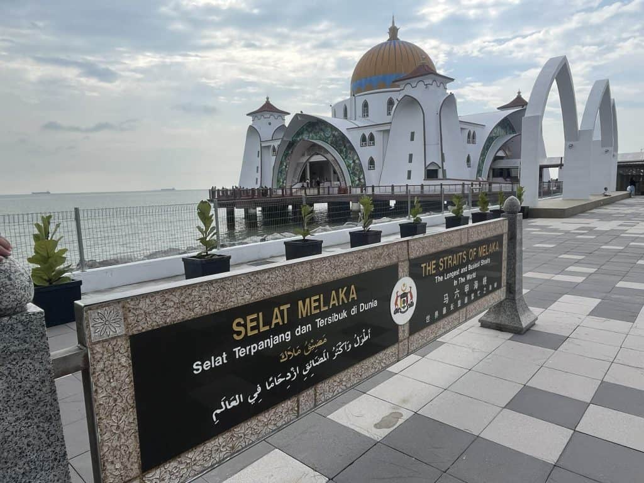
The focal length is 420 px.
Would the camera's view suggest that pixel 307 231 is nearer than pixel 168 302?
No

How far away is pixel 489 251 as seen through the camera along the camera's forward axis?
180 inches

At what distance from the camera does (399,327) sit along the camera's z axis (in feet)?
10.4

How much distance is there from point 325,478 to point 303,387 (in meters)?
0.63

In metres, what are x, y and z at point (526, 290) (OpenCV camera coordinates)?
(3.29, 0.78, 6.75)

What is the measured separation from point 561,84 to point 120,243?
22058 mm

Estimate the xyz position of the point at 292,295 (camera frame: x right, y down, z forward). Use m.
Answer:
(-0.16, 0.30, 2.30)

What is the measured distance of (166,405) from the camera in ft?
5.89

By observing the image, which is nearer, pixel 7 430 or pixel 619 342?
pixel 7 430

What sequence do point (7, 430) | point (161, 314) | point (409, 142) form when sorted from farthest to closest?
point (409, 142) > point (161, 314) > point (7, 430)

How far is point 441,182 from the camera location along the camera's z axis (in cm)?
4225

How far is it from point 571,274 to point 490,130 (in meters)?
47.4

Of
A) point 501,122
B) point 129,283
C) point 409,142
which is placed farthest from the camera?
point 501,122

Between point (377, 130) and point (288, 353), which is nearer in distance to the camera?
point (288, 353)

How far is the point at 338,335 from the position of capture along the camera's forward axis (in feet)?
8.64

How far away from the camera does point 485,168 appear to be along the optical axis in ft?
170

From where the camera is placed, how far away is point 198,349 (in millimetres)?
1879

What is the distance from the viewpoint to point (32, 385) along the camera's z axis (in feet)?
4.71

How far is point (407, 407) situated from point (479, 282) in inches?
65.2

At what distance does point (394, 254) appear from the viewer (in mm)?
3039

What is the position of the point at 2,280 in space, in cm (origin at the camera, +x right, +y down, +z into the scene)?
(-104, 13, 137)

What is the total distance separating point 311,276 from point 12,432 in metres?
1.47

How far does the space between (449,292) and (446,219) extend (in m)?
10.3
